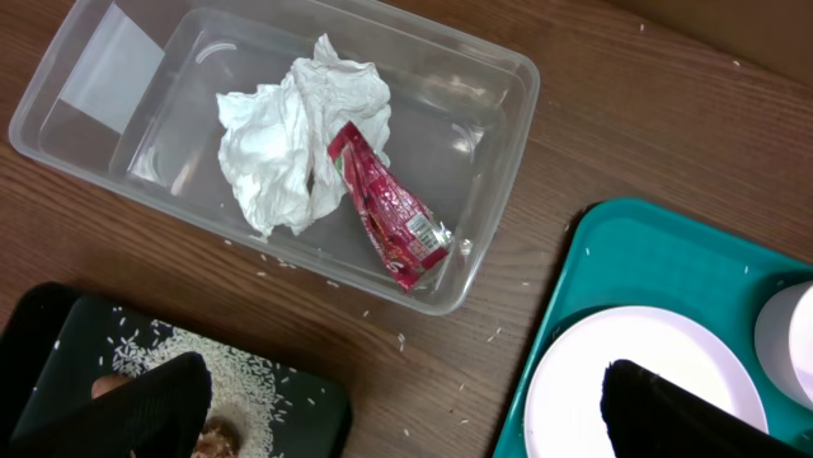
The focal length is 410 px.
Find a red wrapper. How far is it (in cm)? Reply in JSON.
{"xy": [386, 209], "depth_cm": 33.5}
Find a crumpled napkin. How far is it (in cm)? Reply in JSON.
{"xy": [286, 145], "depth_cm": 34.9}
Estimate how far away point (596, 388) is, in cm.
34.1
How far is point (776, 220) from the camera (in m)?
0.371
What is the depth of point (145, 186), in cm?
36.9
